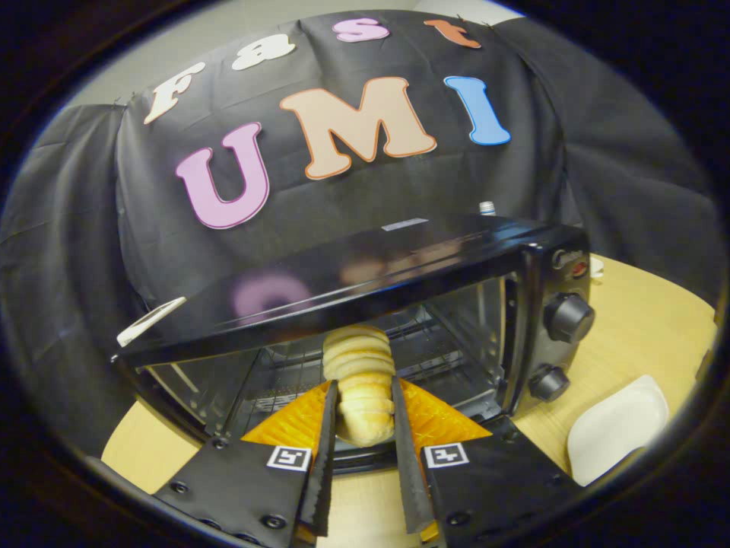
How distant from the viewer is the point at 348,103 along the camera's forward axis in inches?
19.35

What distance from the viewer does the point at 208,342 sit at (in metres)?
0.10

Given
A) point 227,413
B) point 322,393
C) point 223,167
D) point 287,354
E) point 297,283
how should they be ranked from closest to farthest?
1. point 322,393
2. point 297,283
3. point 227,413
4. point 287,354
5. point 223,167

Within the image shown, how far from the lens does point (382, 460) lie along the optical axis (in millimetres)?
150

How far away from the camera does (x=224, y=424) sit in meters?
0.16

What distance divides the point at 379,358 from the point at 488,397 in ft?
0.41

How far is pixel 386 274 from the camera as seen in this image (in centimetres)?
11.9

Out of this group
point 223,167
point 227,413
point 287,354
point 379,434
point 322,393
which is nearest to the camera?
point 379,434

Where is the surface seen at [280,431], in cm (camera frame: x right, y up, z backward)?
(-3.5, -7.2, -7.7)

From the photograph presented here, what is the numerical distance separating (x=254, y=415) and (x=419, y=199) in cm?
60.5

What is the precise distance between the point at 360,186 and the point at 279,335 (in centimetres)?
54.5

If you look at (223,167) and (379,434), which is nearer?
(379,434)

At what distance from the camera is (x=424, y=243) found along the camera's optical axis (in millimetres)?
162

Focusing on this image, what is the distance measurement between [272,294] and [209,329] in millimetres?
46

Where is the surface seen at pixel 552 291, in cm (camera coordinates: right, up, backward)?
(10.7, -1.0, -11.3)

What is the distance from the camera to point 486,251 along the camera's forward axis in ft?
0.37

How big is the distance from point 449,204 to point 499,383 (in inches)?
21.60

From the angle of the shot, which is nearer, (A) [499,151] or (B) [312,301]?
(B) [312,301]

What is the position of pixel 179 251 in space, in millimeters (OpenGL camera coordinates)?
(-557, 85, -595)

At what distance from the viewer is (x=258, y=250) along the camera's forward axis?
0.61 metres

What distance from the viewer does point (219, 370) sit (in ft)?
0.64

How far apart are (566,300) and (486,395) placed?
4.80 inches
